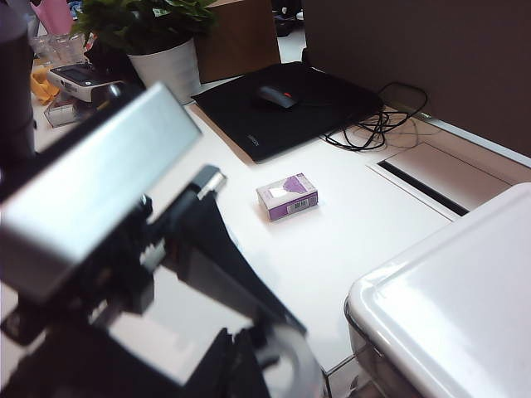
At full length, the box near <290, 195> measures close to 7.7 cm.
